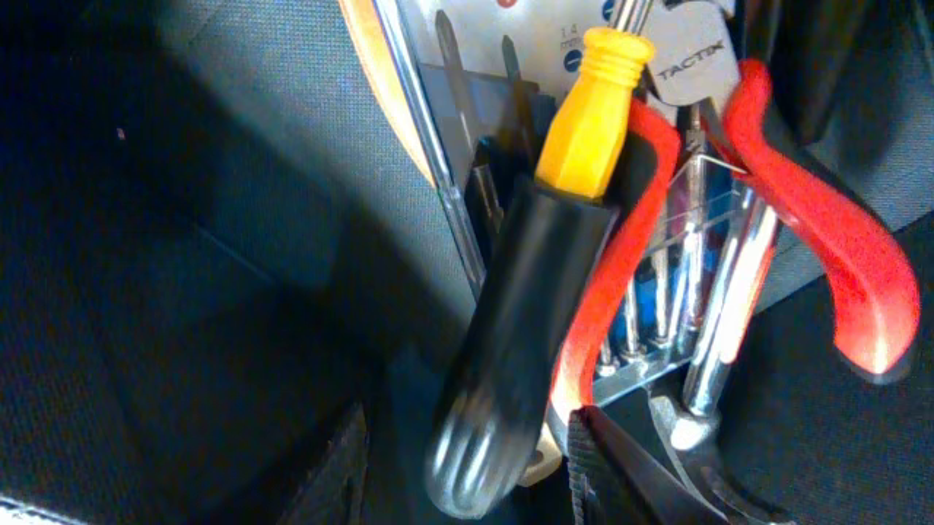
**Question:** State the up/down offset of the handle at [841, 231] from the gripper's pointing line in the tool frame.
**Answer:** 0.041 metres up

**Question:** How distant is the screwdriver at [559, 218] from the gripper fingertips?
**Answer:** about 0.049 metres

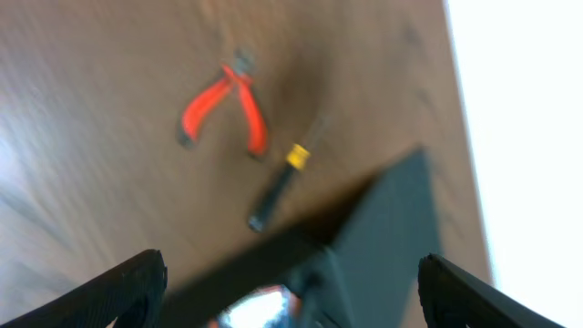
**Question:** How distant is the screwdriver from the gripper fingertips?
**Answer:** about 0.236 metres

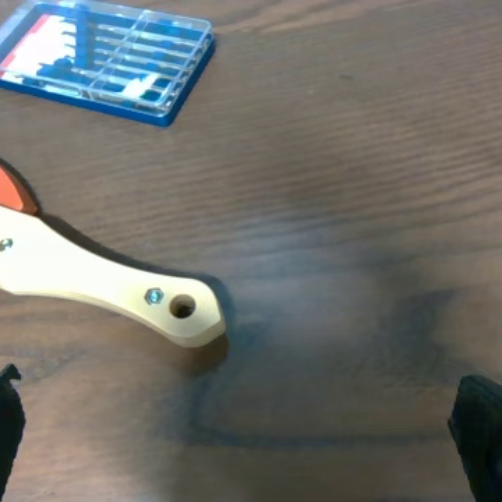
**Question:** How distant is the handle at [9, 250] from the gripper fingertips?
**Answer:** about 0.151 metres

